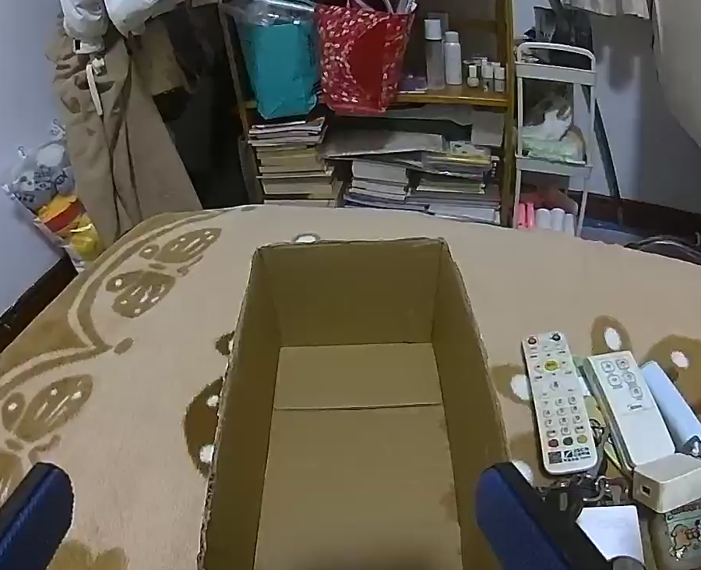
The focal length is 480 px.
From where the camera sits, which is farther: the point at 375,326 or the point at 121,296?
the point at 121,296

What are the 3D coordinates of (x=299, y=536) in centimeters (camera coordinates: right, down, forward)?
(-2.9, 16.4, 28.4)

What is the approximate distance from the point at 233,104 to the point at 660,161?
4.207 ft

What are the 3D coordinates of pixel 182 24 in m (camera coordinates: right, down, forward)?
(-0.420, -0.716, 1.107)

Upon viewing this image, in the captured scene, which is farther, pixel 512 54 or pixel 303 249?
pixel 512 54

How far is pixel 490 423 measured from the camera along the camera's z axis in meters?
0.239

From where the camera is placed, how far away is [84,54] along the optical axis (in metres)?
0.929

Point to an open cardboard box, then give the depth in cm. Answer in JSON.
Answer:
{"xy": [350, 443], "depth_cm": 34.3}

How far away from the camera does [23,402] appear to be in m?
0.391

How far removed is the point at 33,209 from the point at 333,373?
1.069 m

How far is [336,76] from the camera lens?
1.007m

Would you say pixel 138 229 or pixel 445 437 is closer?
pixel 445 437

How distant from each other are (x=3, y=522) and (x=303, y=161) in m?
1.210

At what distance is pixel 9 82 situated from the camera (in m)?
0.984

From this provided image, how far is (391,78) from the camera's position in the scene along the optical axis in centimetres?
101.1

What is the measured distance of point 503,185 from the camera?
118.0 cm

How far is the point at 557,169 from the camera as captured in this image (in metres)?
1.064

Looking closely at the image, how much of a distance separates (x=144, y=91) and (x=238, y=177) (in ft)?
1.198
